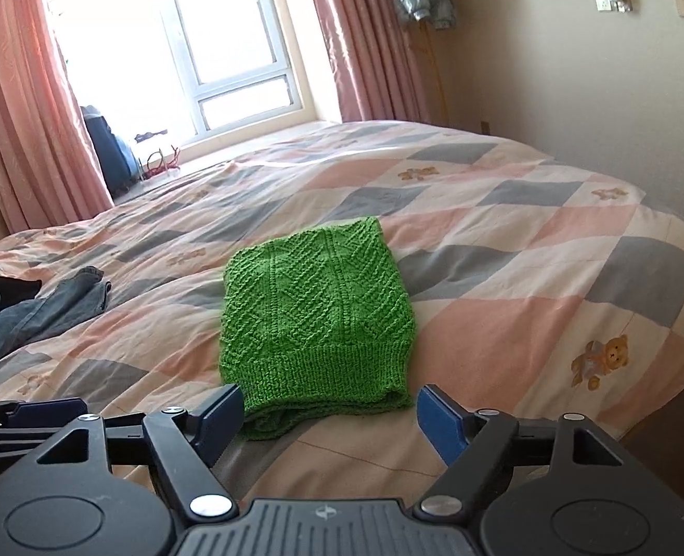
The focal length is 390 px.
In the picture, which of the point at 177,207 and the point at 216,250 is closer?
the point at 216,250

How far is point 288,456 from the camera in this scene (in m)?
0.285

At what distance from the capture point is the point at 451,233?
51.8 centimetres

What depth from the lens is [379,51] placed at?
6.293 ft

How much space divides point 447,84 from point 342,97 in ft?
2.183

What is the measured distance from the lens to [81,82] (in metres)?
2.114

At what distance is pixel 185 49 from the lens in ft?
7.726

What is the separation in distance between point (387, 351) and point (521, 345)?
0.122 metres

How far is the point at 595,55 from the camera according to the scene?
1163 millimetres

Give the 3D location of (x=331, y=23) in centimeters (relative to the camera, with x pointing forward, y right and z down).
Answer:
(187.1, -4.9, -145.3)

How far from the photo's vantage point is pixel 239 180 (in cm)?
117.7

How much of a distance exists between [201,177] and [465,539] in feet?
4.887

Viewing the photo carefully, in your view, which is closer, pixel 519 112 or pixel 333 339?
pixel 333 339

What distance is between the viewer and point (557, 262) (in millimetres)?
391

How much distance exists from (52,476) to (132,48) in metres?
3.142

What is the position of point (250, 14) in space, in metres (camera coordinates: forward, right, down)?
(2.375, -0.657, -1.992)

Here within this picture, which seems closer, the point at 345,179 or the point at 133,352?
the point at 133,352

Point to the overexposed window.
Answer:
(222, 51)
